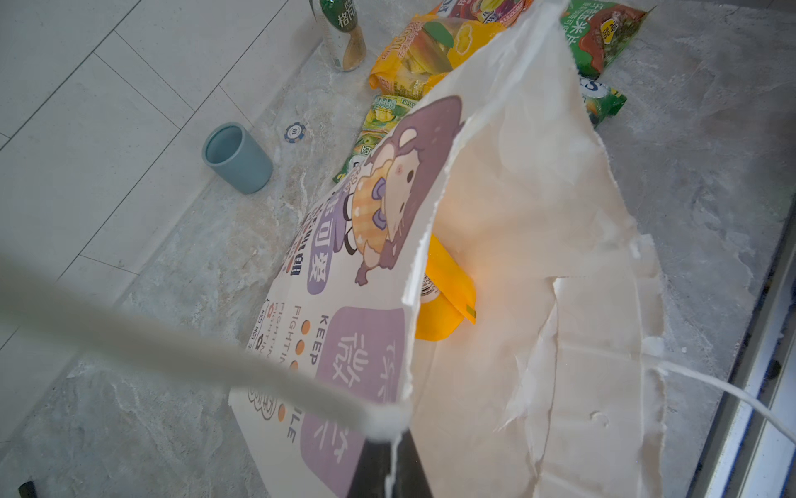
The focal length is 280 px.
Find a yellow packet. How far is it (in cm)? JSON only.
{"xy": [438, 42], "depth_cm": 40.7}
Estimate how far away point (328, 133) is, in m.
0.476
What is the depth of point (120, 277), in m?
0.497
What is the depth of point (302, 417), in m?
0.133
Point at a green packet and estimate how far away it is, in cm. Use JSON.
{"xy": [603, 101], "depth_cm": 33.7}
